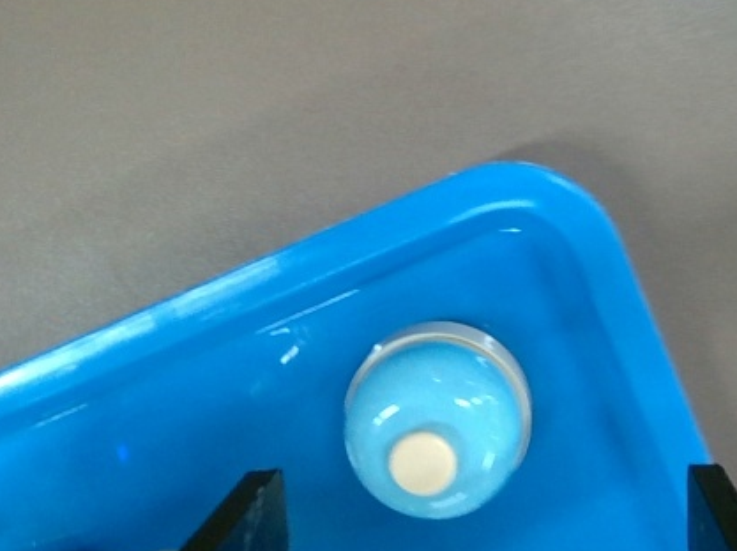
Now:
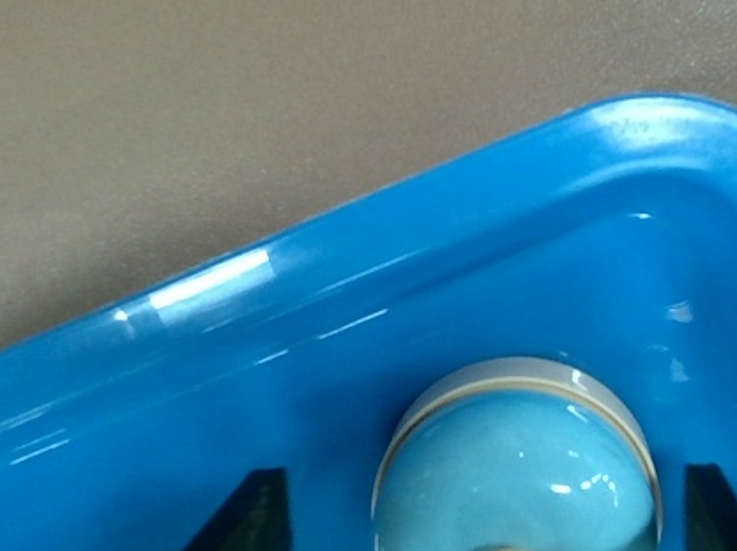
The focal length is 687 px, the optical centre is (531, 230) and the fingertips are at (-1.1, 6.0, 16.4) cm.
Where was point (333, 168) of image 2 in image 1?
[316, 200]
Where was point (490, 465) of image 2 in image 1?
[415, 386]
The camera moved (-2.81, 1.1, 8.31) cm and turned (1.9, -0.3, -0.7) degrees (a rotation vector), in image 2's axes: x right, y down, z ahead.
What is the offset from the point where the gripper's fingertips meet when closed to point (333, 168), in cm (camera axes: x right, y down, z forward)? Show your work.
Match in image 1: (316, 200)
Lens distortion: small
With the camera's turn undone = (316, 200) rotated by (-1.9, 0.3, 0.7) degrees = (320, 220)
Disparity in y = 220 - 168 = 52 px
Pixels from centre = 220 - 230 = -10 px
Depth = (focal length * move down - pixels from centre * move ahead) / disparity = (687 * 1.1 - (-10) * 8.31) / 52 = (755.7 - (-83.1)) / 52 = 838.8 / 52 = 16.1 cm
Right of the camera = (x - centre x) * depth / focal length = (333 - 531) * 16.1 / 687 = -4.6 cm
Down from the camera = (y - centre y) * depth / focal length = (168 - 230) * 16.1 / 687 = -1.5 cm
From the fingertips = (right, down, depth) - fingertips = (-4.6, -1.5, 16.1) - (-1.1, 6.0, 16.4) = (-3.5, -7.5, -0.3) cm
Between the fingers? no
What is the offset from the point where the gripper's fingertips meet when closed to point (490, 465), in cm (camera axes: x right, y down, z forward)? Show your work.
Match in image 1: (415, 386)
Lens distortion: small
With the camera's turn undone = (415, 386) rotated by (-1.9, 0.3, 0.7) degrees = (416, 409)
Disparity in x = 416 - 490 = -74 px
Pixels from centre = 416 - 531 = -115 px
Depth = (focal length * move right - pixels from centre * move ahead) / disparity = (687 * (-2.81) - (-115) * 8.31) / (-74) = (-1930.47 - (-955.65)) / (-74) = -974.82 / (-74) = 13.2 cm
Right of the camera = (x - centre x) * depth / focal length = (490 - 531) * 13.2 / 687 = -0.8 cm
Down from the camera = (y - centre y) * depth / focal length = (465 - 230) * 13.2 / 687 = 4.5 cm
From the fingertips = (right, down, depth) - fingertips = (-0.8, 4.5, 13.2) - (-1.1, 6.0, 16.4) = (0.3, -1.5, -3.2) cm
Between the fingers? maybe
